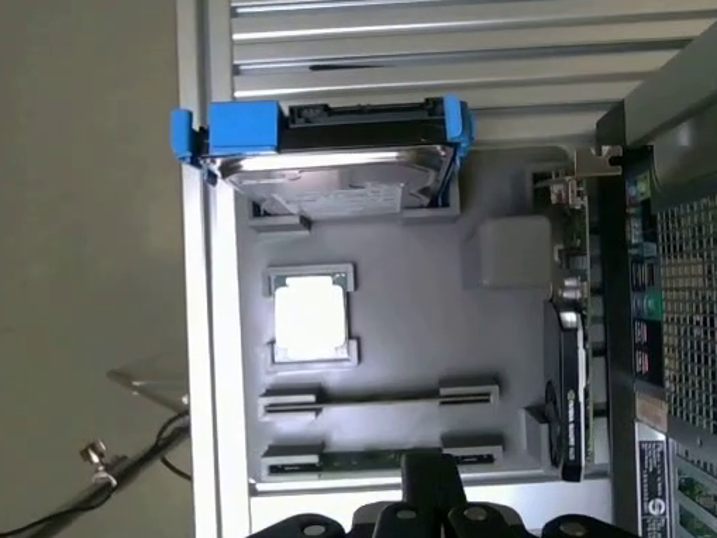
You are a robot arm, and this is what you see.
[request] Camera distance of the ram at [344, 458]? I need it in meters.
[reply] Approx. 0.357 meters
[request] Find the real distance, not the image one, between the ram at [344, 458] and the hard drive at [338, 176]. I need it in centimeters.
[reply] Approx. 20.0 centimeters
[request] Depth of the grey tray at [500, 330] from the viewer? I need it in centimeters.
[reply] Approx. 35.1 centimeters
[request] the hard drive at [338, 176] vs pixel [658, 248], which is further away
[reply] Pixel [658, 248]
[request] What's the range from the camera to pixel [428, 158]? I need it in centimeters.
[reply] Approx. 22.3 centimeters
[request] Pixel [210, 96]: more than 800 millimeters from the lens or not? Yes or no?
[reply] No
